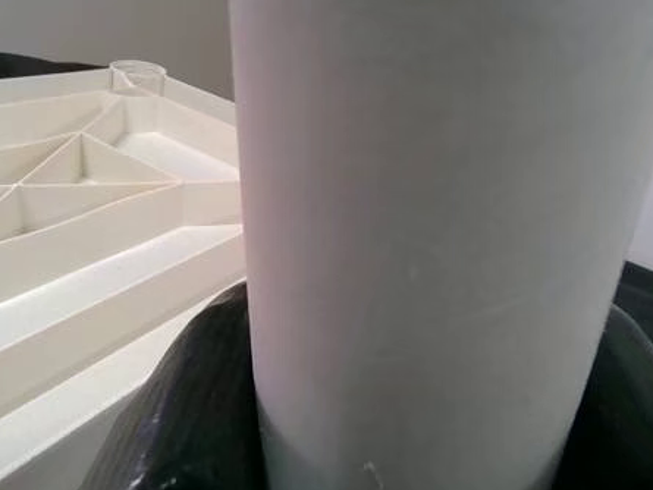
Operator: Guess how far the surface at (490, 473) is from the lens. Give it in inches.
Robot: About 2.3 in from the camera.
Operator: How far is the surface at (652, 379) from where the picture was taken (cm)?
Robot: The depth is 6.1 cm.
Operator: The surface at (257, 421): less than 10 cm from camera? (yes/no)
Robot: yes
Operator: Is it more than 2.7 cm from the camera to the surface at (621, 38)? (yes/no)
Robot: yes
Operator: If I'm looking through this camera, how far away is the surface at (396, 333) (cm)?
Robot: It's about 5.2 cm away.
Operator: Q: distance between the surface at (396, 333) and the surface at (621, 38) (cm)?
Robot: Roughly 3.2 cm in a straight line.
